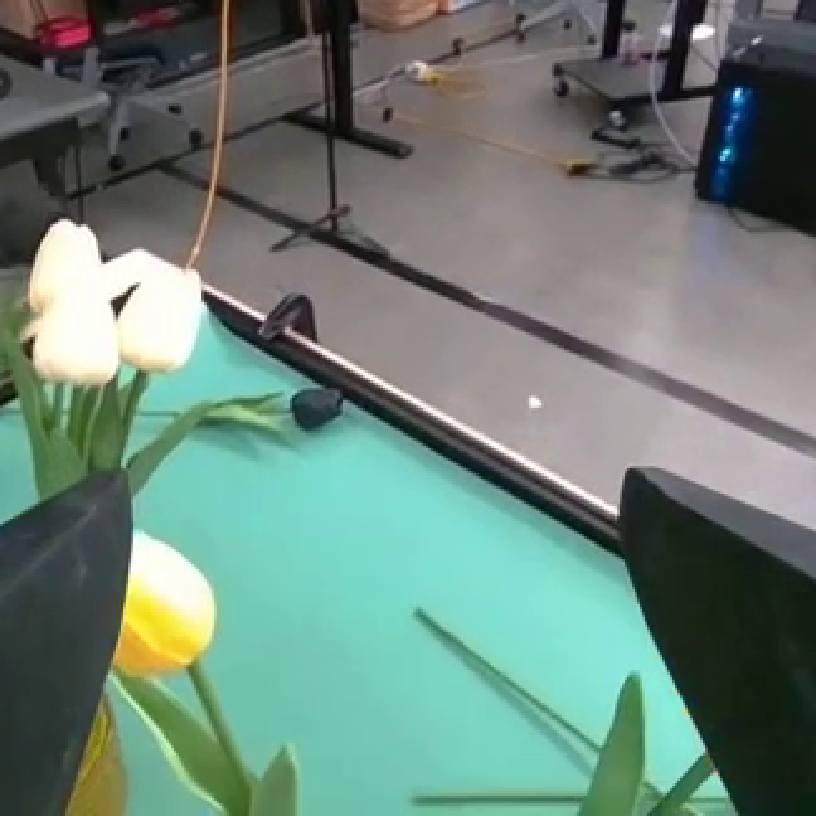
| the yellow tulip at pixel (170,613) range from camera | 0.209 m |
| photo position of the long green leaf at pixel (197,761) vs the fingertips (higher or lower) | Lower |
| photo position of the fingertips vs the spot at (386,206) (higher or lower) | Lower |
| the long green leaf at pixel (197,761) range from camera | 0.242 m |
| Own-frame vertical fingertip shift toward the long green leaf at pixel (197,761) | Down |
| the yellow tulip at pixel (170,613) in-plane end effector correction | 0.048 m left, 0.078 m down |
